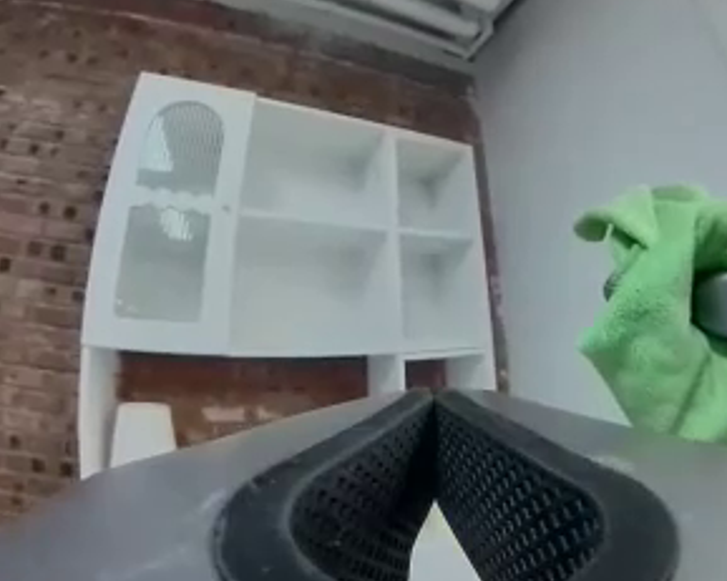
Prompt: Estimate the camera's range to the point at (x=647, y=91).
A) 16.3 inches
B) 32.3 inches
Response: B)

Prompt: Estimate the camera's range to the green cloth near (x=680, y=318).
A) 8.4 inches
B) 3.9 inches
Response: B)

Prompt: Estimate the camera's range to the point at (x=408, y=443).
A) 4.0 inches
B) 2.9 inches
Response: A)

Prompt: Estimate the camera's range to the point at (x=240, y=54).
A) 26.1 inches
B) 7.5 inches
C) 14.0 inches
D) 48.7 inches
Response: D)

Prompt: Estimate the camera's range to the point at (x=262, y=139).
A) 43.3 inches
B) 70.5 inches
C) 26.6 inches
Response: A)

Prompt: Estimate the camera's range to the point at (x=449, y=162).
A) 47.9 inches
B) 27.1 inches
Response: A)

